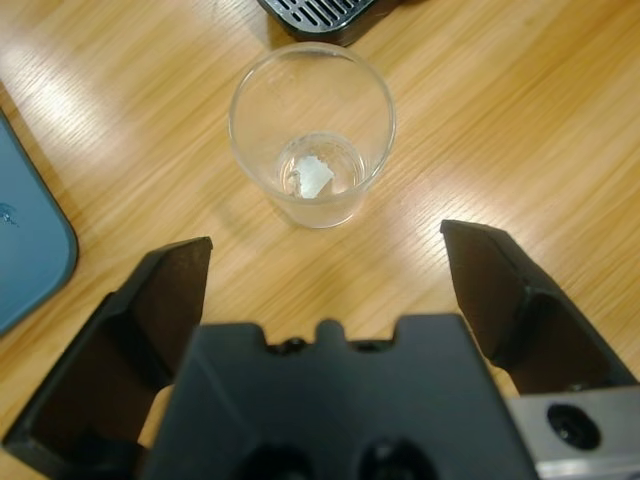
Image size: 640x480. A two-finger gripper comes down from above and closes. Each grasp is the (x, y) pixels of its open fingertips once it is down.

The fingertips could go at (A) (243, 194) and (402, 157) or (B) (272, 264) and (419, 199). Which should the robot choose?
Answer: A

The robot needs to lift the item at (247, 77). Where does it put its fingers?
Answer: [[260, 195], [375, 145]]

